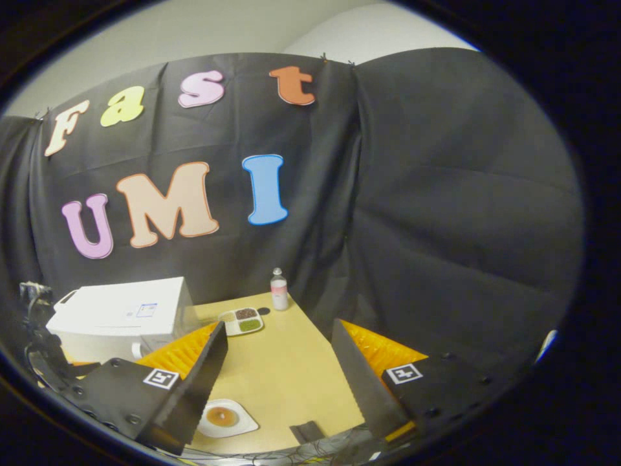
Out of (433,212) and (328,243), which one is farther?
(328,243)

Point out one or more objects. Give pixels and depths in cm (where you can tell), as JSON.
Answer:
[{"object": "bench", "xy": [281, 356], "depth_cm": 49.1}, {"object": "small bottle", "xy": [280, 289], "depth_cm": 71.2}, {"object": "white plate", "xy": [224, 417]}, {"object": "microwave", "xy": [118, 317], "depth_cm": 28.1}]

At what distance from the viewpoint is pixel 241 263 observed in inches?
31.70

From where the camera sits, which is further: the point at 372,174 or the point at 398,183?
the point at 372,174

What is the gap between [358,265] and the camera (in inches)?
37.10

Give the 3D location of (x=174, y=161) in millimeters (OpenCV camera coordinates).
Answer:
(-486, -309, 593)

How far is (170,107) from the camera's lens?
532mm

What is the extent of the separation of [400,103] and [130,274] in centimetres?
139.6

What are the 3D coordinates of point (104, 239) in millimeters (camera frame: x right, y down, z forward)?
(-818, 21, 513)

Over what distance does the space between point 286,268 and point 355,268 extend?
329mm

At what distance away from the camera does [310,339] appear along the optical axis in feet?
1.862

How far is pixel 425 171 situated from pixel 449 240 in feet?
0.917

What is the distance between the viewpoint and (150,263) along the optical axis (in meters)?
0.626

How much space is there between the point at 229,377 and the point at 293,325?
0.305 meters

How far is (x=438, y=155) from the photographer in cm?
57.0

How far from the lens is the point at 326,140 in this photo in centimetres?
82.9

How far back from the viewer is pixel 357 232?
0.920 meters

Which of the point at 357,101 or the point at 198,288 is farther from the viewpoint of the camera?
the point at 357,101
